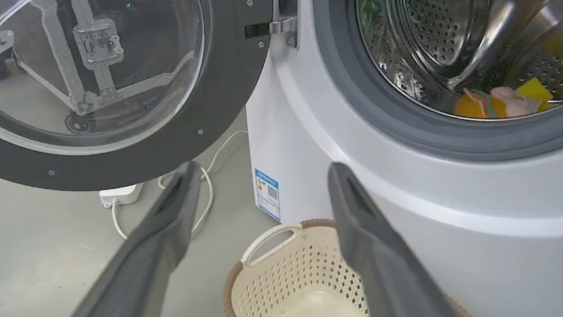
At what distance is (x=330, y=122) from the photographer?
494mm

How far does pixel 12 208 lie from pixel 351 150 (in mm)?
900

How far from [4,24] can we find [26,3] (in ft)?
0.108

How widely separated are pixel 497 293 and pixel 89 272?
0.704m

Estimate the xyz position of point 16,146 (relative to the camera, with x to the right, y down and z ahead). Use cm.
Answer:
(-33.0, -1.5, 36.8)

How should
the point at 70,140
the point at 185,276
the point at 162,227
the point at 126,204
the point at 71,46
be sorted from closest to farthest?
the point at 162,227 → the point at 71,46 → the point at 70,140 → the point at 185,276 → the point at 126,204

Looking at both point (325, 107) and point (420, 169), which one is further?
point (325, 107)

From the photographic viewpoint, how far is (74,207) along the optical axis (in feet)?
2.633

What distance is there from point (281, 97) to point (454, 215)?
0.290 m

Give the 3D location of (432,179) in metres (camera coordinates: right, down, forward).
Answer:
(0.187, 0.026, 0.412)

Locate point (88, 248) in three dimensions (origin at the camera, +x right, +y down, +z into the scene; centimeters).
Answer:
(-43.5, 20.5, 69.1)

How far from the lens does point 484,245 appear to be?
38.4 cm

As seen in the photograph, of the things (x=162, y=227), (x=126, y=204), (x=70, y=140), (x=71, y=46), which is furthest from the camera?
(x=126, y=204)

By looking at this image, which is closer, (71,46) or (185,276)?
(71,46)

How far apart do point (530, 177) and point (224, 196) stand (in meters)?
0.633

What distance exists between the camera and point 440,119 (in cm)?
40.0

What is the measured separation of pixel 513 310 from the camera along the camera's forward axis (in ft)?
1.285

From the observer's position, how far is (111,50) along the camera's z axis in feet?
1.157

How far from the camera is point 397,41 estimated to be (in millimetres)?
703

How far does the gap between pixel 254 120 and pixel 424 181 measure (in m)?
0.305

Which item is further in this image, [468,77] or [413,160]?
[468,77]

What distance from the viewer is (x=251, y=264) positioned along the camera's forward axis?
18.93 inches

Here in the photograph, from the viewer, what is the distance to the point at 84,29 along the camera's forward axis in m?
0.330
